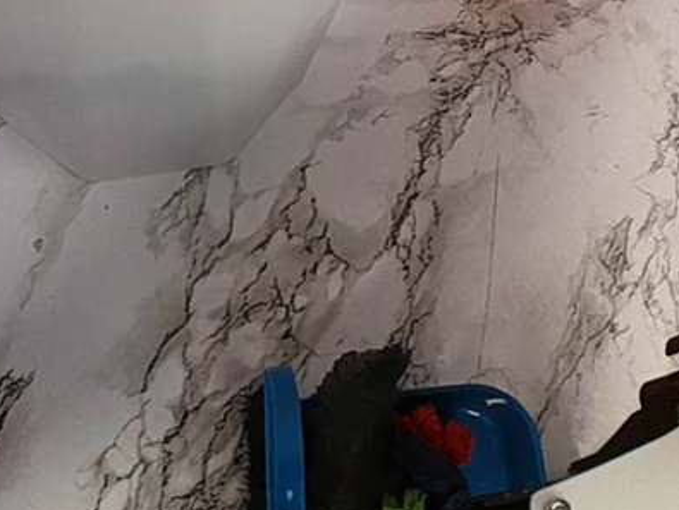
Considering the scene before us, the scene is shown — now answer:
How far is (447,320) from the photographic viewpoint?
0.253 meters

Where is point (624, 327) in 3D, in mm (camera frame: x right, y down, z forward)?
(147, 37, 274)

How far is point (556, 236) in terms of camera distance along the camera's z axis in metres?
0.281

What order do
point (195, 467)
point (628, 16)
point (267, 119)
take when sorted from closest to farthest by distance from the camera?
point (195, 467)
point (267, 119)
point (628, 16)

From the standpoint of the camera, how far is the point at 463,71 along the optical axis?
30.2 cm

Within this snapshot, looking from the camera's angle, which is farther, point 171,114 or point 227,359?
point 227,359

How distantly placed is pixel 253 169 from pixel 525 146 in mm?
144

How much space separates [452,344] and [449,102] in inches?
4.96

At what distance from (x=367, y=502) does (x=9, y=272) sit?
170mm

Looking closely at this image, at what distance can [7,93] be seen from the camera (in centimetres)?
17.2

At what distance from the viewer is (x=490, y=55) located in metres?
0.311

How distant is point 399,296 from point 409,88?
111 millimetres

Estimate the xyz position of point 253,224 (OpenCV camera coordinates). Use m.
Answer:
(-0.037, -0.013, 0.247)

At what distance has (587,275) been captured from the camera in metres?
0.278

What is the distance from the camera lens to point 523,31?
325mm

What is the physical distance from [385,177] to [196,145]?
9.1 cm

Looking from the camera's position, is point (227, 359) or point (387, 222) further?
point (387, 222)

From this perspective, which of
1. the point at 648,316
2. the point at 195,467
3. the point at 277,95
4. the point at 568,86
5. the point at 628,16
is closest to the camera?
the point at 195,467

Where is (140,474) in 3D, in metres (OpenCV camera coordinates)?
(-0.076, 0.085, 0.204)

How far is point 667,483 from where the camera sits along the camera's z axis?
12.8 centimetres

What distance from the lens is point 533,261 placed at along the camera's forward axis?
0.895 ft

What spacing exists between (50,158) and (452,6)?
9.37 inches

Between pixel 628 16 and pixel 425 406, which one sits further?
pixel 628 16
